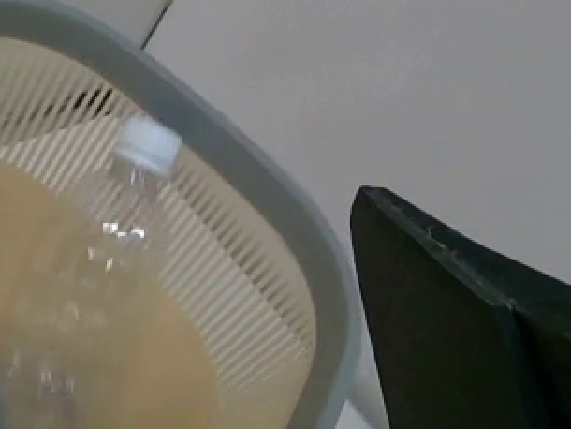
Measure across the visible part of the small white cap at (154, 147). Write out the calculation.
Actual size ≈ 3.0 cm
Opposite edges: (123, 132), (176, 157)
Size in the image = √((176 − 123)² + (157 − 132)²) = 59 px
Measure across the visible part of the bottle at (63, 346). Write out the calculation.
Actual size ≈ 6.4 cm
Opposite edges: (10, 321), (117, 372)
Size in the image = √((117 − 10)² + (372 − 321)²) = 119 px
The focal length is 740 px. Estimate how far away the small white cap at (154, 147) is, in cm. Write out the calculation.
Distance = focal length × actual size ÷ size in the image = 740 × 3.0 ÷ 59 = 37.6 cm
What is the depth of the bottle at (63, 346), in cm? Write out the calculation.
Distance = focal length × actual size ÷ size in the image = 740 × 6.4 ÷ 119 = 39.8 cm
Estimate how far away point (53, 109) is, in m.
0.379
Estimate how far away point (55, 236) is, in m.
0.421
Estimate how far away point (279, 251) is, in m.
0.350
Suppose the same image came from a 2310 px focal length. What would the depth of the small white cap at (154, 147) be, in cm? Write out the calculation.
Distance = focal length × actual size ÷ size in the image = 2310 × 3.0 ÷ 59 = 117.5 cm
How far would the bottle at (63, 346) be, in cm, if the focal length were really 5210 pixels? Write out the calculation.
Distance = focal length × actual size ÷ size in the image = 5210 × 6.4 ÷ 119 = 280.2 cm
